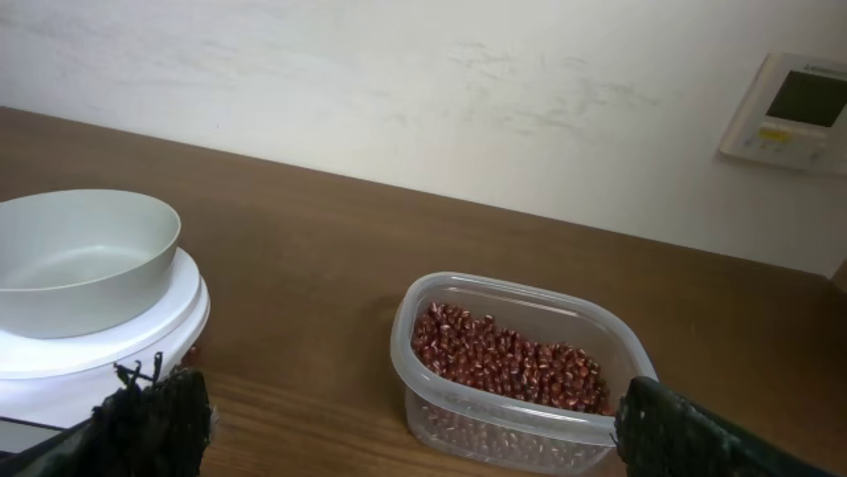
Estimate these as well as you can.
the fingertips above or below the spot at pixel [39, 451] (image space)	above
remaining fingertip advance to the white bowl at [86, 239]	21.1 cm
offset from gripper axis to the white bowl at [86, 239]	left 24.7 cm and down 6.0 cm
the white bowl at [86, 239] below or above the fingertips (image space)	above
